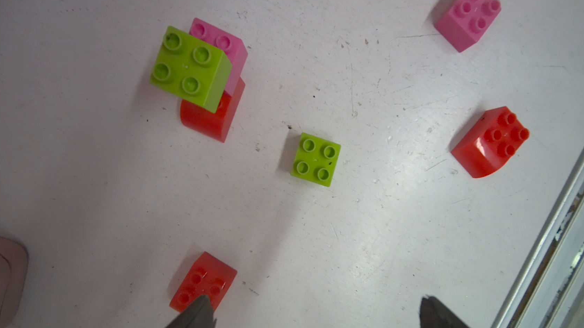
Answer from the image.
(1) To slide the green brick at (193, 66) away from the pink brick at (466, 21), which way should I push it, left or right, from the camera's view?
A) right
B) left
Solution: B)
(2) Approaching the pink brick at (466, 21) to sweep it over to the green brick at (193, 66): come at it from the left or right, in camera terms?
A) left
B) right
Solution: B)
